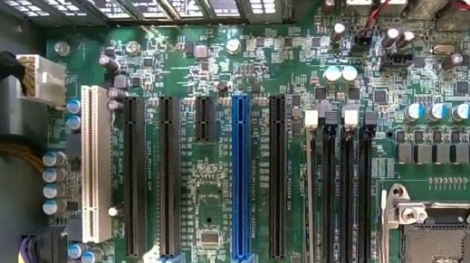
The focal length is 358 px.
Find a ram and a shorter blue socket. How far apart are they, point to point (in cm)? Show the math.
Ram: at (329, 199), depth: about 19.7 cm
Shorter blue socket: at (240, 181), depth: about 19.3 cm
Gap in the image plane: about 4.9 cm
Depth gap = 19.7 - 19.3 = 0.4 cm
Straight-line distance = sqrt(gap in the image plane^2 + depth gap^2) = sqrt(4.9^2 + 0.4^2) = 4.9 cm
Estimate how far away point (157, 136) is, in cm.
20.2
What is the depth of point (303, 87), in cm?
19.9
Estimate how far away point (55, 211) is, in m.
0.195
